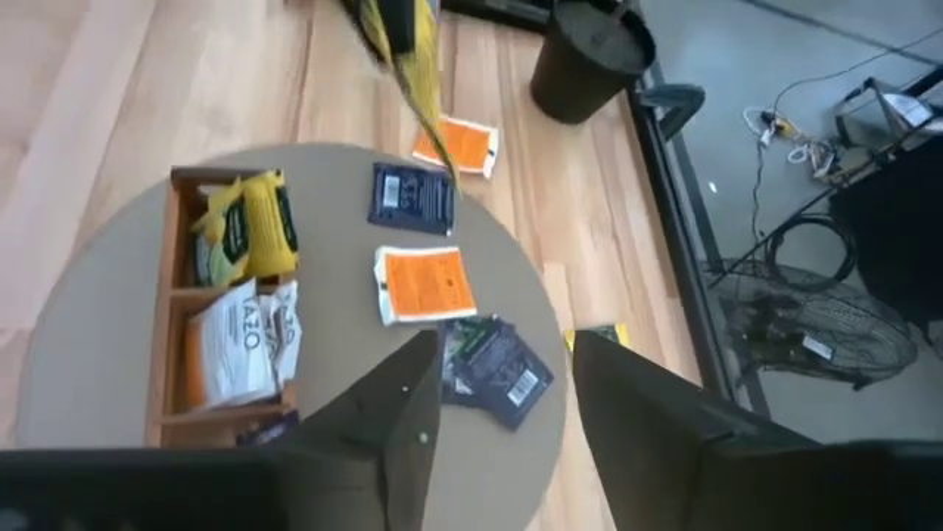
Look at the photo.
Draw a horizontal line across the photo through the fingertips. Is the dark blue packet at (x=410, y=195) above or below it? above
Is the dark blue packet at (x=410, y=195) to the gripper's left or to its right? left
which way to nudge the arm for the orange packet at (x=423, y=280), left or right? left
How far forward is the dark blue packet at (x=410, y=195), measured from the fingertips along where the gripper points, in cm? 33.1 centimeters
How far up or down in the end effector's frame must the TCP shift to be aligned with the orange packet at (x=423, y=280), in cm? 9.4 centimeters down
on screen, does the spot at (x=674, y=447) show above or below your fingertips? below
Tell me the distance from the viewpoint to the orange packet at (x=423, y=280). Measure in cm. 39.9 centimeters
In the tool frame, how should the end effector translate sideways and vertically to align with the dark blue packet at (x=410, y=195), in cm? 6.3 centimeters left and 3.4 centimeters down
